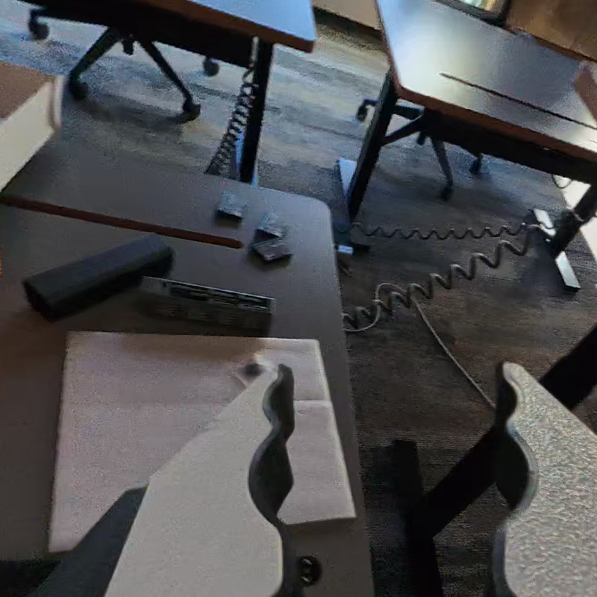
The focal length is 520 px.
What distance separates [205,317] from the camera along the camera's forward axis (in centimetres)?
75.4

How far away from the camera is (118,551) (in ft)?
0.260

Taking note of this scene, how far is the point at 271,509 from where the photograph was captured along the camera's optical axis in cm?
10.1

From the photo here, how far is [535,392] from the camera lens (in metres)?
0.107

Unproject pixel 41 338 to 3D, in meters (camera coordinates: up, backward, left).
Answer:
(-0.063, -0.694, 0.296)

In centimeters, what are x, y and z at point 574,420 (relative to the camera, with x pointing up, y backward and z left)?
(-2.5, -9.7, -5.7)

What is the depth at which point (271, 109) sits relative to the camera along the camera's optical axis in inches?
105.24

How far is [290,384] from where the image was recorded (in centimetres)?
12.7

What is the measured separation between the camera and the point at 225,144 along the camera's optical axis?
1.839m

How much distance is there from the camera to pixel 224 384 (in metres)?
0.695

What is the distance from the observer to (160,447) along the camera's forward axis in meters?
0.614
